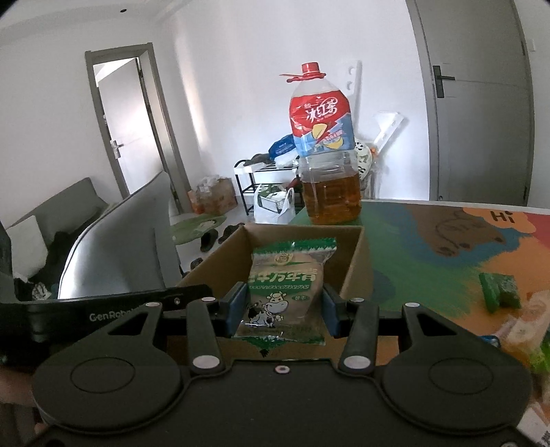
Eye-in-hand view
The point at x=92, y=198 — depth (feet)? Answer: 5.2 feet
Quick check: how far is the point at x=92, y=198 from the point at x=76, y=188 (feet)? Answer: 0.6 feet
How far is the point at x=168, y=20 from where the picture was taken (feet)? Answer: 6.2 feet
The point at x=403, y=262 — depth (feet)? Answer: 1.1 feet
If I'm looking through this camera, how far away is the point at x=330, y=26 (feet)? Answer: 4.7 feet
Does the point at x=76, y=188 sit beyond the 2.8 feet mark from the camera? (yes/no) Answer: yes
